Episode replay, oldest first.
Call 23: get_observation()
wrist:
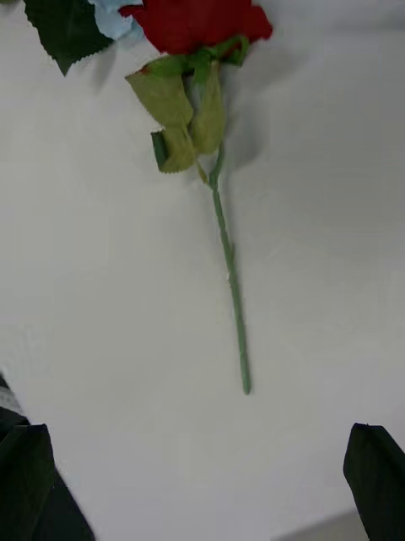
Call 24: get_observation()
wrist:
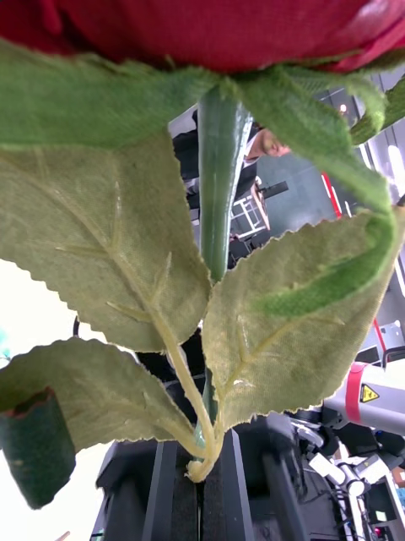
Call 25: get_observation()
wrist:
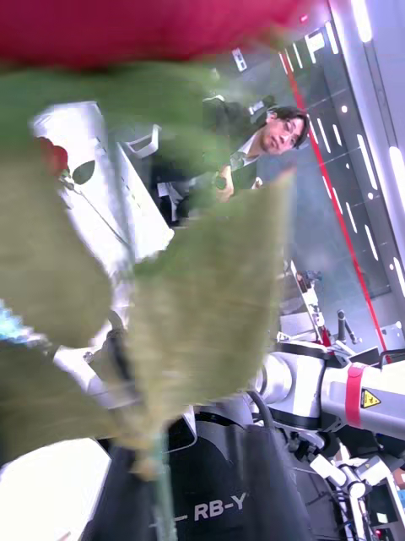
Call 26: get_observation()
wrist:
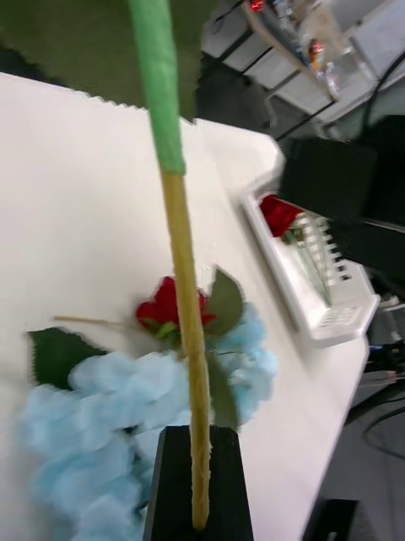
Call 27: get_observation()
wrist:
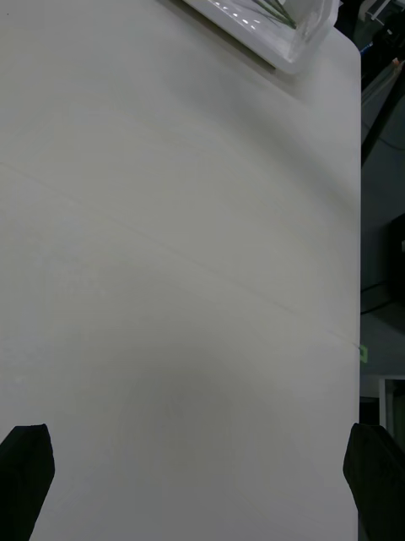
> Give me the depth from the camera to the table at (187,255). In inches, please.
14.4
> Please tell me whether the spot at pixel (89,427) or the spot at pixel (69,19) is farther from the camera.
spot at pixel (69,19)
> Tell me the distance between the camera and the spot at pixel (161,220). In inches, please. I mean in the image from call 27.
14.6
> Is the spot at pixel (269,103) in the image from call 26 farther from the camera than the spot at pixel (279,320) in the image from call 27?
yes
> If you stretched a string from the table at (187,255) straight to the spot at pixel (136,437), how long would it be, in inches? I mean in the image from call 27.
7.3
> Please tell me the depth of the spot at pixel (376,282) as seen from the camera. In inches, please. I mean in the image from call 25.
219.5
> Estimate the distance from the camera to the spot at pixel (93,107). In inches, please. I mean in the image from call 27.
15.5
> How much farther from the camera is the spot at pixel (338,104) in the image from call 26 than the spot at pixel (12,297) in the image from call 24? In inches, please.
159.9
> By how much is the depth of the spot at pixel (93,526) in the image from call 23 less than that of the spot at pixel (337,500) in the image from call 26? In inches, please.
57.2
